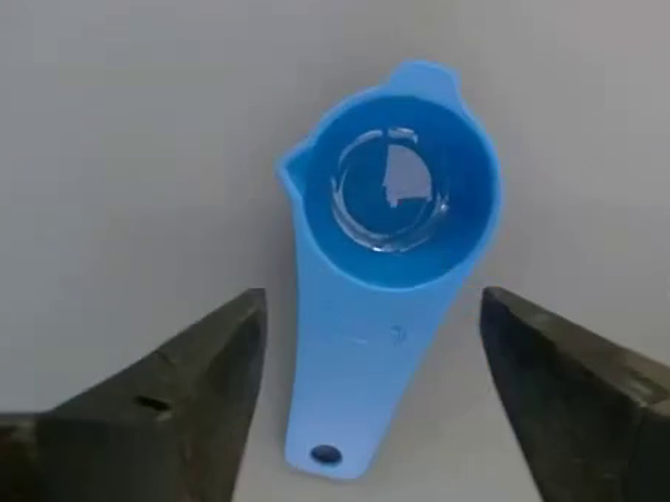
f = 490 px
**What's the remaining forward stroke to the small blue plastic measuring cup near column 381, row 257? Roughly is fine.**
6 cm

